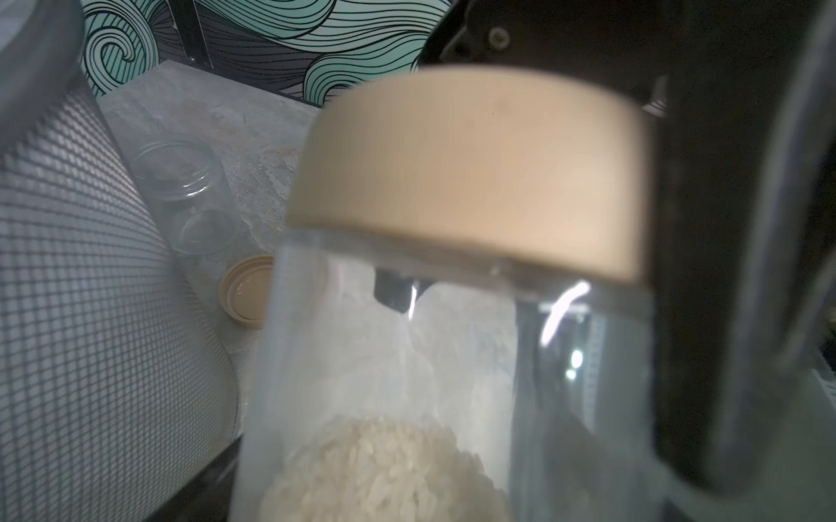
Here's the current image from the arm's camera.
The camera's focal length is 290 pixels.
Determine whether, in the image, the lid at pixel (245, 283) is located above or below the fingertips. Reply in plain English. In the image, the lid at pixel (245, 283) is above the fingertips.
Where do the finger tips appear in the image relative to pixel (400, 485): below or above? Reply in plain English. The finger tips appear above pixel (400, 485) in the image.
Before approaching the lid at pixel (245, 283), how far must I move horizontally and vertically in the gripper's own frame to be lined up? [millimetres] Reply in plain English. You'd move 196 millimetres to the left and 84 millimetres down.
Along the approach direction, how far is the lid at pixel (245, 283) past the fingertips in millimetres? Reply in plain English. The lid at pixel (245, 283) is 236 millimetres ahead.
